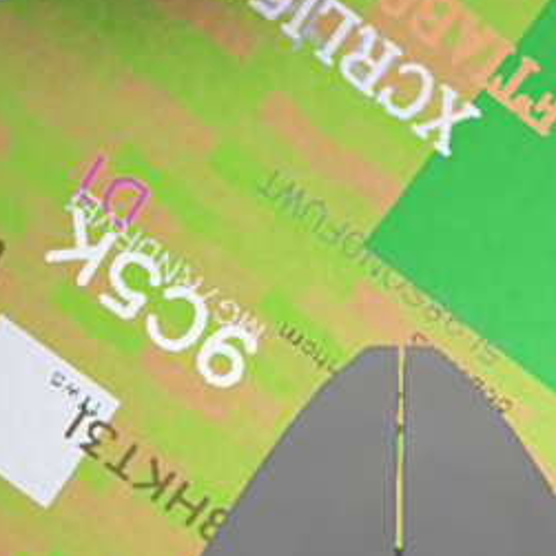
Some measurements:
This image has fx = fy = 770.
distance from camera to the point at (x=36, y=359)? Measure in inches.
Approx. 9.3 inches
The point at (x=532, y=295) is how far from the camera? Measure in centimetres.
Approx. 18.9 centimetres
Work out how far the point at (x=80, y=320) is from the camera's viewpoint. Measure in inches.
Approx. 9.0 inches
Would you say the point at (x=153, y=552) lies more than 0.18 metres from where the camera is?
Yes
